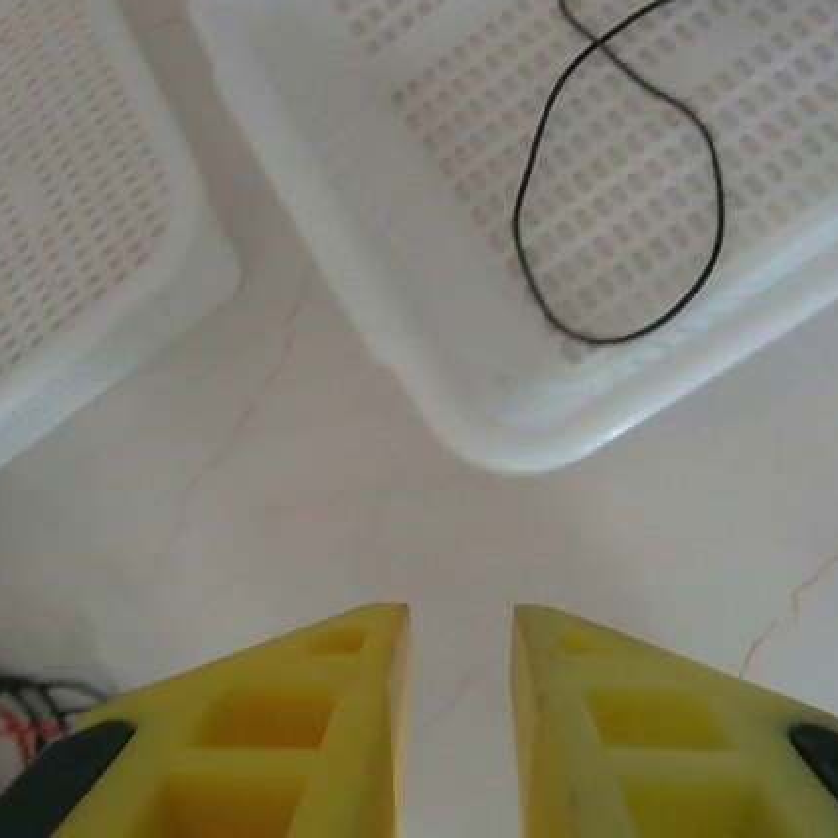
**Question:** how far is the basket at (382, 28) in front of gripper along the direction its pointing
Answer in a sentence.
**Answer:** The gripper's remaining advance to be level with the basket at (382, 28) is 341 millimeters.

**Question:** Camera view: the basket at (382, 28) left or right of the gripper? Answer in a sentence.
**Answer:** The side of the gripper that the basket at (382, 28) is on is the left.

